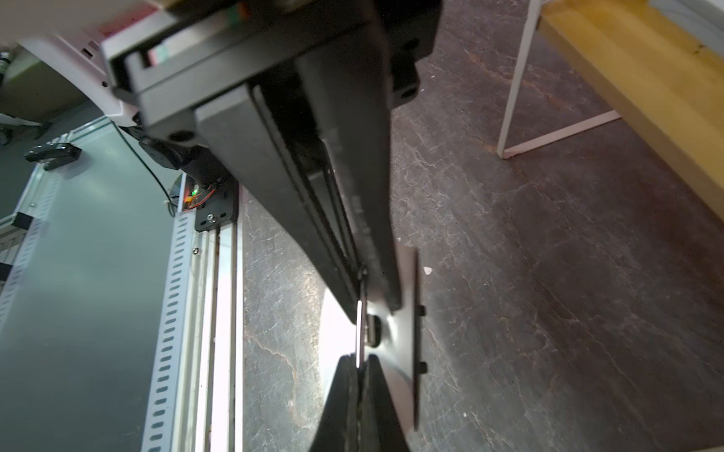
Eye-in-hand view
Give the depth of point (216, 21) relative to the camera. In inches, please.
Around 2.7 inches.

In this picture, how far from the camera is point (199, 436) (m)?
Around 0.301 meters.

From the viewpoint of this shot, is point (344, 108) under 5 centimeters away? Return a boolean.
False

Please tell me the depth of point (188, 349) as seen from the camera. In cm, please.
Around 34.6 centimeters.

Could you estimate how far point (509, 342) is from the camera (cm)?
Around 26.0 centimeters.

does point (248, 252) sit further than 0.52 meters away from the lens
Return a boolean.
False

